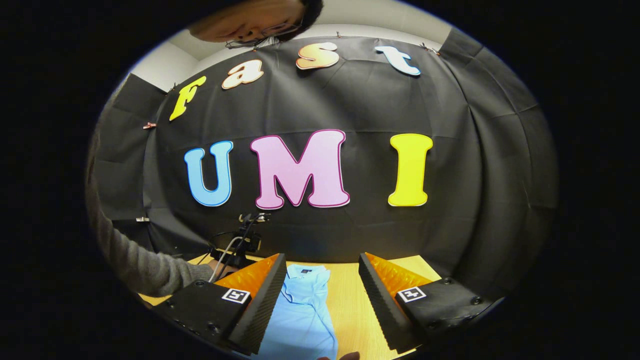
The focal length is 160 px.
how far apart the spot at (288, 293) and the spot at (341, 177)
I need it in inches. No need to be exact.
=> It comes to 19 in.
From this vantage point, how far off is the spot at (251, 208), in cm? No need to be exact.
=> It's about 59 cm away.
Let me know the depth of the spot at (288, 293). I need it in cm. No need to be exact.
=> That's 39 cm.
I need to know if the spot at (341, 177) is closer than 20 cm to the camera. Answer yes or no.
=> No
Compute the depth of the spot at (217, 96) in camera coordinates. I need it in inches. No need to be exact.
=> Maybe 22 in.
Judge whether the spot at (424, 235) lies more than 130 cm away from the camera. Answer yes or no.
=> No
